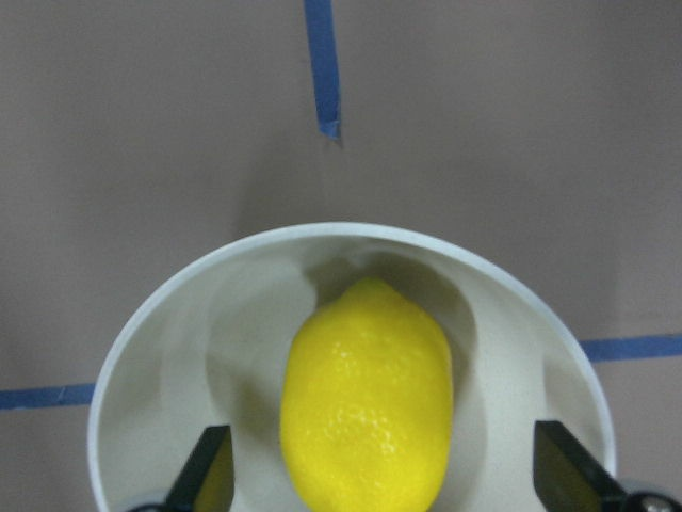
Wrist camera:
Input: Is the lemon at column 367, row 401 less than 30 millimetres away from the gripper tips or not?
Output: Yes
